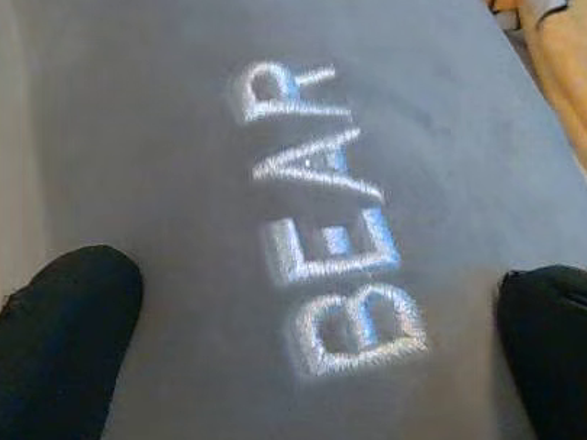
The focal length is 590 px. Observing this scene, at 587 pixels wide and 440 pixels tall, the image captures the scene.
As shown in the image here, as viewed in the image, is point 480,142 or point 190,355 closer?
point 190,355

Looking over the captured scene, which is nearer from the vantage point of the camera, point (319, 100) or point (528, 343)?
point (528, 343)

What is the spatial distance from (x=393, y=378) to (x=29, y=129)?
0.108 m

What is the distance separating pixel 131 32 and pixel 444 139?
0.243ft

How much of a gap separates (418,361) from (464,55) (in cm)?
8.6

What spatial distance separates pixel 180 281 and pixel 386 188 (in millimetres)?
41

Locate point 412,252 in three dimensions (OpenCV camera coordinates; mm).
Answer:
(21, 6, 105)

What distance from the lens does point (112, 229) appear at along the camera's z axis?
11.6 centimetres

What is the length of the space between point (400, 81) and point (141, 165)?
0.191 ft

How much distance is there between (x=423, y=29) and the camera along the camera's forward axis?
0.147 m

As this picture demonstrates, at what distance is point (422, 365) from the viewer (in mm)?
94

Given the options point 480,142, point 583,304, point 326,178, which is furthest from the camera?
point 480,142

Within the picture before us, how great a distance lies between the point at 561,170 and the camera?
5.62 inches

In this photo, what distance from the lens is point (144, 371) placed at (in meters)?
0.098

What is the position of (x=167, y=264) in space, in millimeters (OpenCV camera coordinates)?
(-23, 8, 107)

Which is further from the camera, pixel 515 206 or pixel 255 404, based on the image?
pixel 515 206

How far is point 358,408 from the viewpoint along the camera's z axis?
90 mm

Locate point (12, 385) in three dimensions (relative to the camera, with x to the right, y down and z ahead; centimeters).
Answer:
(-3.1, 1.8, 6.2)

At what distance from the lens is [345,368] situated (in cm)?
9.3

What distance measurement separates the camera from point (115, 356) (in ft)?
0.303

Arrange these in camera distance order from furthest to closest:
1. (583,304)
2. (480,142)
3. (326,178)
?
(480,142) > (326,178) > (583,304)

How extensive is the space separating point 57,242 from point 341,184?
0.202 ft

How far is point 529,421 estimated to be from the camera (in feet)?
0.301
